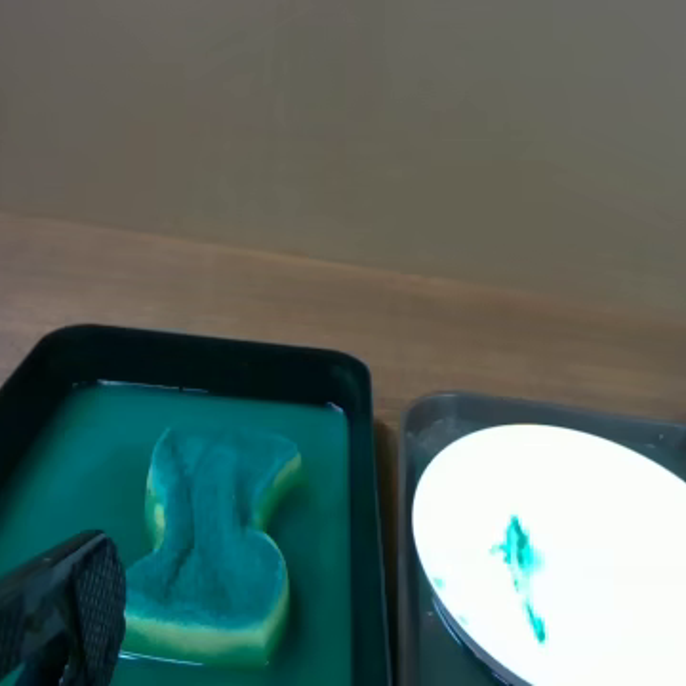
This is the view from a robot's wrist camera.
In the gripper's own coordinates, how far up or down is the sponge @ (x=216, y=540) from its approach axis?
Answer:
The gripper should go 12.0 centimetres down.
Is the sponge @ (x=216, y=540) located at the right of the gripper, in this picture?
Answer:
no
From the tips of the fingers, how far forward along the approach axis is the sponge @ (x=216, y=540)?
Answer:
The sponge @ (x=216, y=540): 13.0 centimetres.
